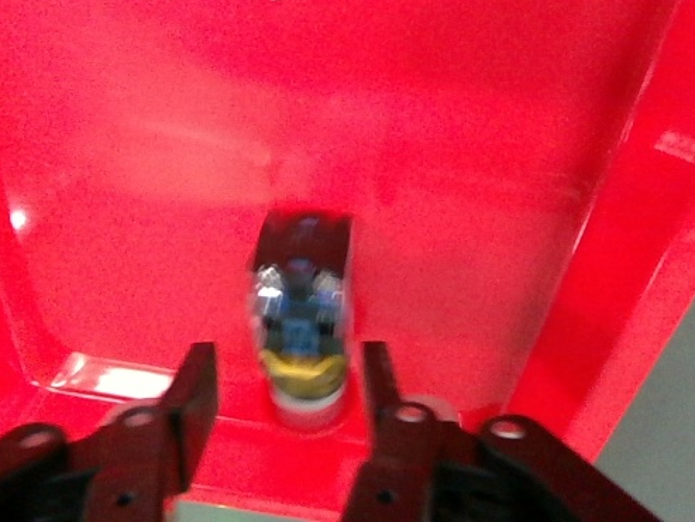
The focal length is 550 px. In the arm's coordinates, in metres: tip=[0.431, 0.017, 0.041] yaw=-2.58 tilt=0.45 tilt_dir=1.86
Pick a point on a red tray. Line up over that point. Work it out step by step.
Red tray: pixel (293, 55)
Where the gripper would land: (293, 379)
Error right in the picture ≈ -0.002 m
Error up in the picture ≈ 0.091 m
Picture right, in the arm's axes = (cos(yaw), sin(yaw)) = (cos(-2.58), sin(-2.58)) = (-0.846, -0.533)
Picture up, in the arm's axes = (-sin(yaw), cos(yaw)) = (0.533, -0.846)
Move = error right * picture right + error up * picture up = -0.002 * (-0.846, -0.533) + 0.091 * (0.533, -0.846) = (0.050, -0.076) m
Target = tip + move = (0.431, 0.017) + (0.050, -0.076) = (0.481, -0.059) m
Length of the move = sqrt(0.050^2 + (-0.076)^2) = 0.091 m
Lined up to begin with (within 0.02 m)? 0.091 >= 0.02, so no
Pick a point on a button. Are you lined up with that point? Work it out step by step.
Button: pixel (305, 311)
Where the gripper would land: (293, 379)
Error right in the picture ≈ 0.005 m
Error up in the picture ≈ 0.028 m
Picture right, in the arm's axes = (cos(yaw), sin(yaw)) = (cos(-2.58), sin(-2.58)) = (-0.846, -0.533)
Picture up, in the arm's axes = (-sin(yaw), cos(yaw)) = (0.533, -0.846)
Move = error right * picture right + error up * picture up = 0.005 * (-0.846, -0.533) + 0.028 * (0.533, -0.846) = (0.011, -0.026) m
Target = tip + move = (0.431, 0.017) + (0.011, -0.026) = (0.442, -0.009) m
Length of the move = sqrt(0.011^2 + (-0.026)^2) = 0.028 m
Lined up (within 0.02 m)? 0.028 >= 0.02, so no
